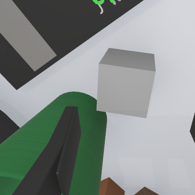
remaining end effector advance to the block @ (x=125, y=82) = 3.4 cm.
